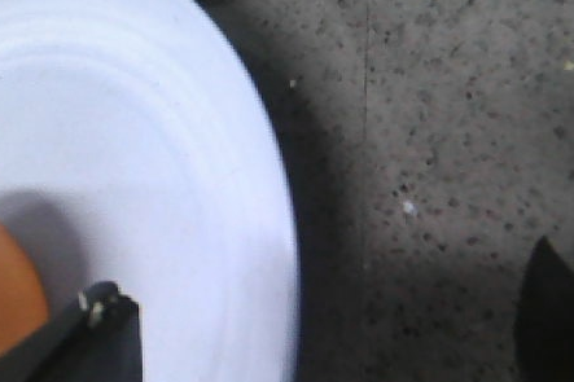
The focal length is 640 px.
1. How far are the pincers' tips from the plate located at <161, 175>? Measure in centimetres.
9.7 cm
